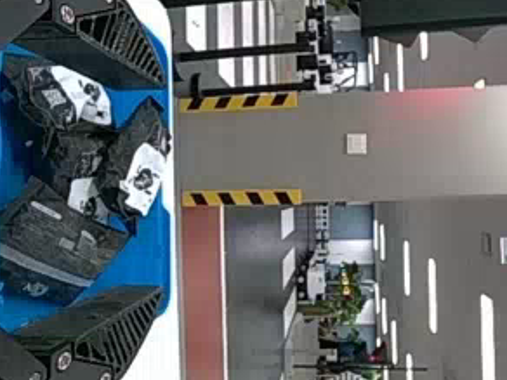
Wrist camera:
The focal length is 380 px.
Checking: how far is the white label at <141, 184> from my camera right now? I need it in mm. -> 389 mm
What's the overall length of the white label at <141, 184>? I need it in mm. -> 67 mm
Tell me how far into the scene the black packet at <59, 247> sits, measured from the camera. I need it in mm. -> 306 mm
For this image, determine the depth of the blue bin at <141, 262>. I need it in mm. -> 437 mm
